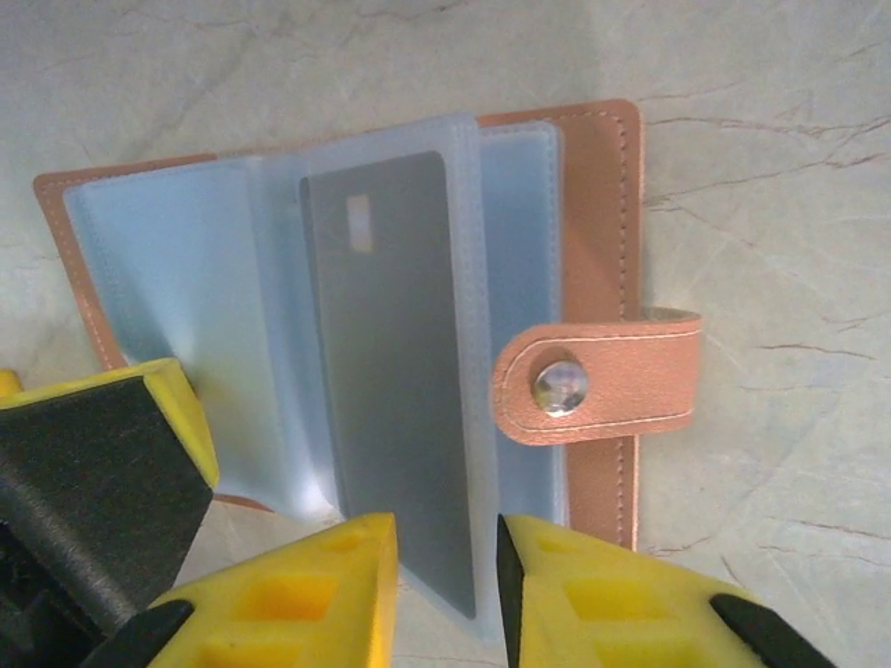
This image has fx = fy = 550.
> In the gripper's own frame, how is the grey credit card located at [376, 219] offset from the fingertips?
1.3 cm to the left, 4.7 cm up, 3.4 cm forward
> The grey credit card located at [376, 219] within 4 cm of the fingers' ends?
no
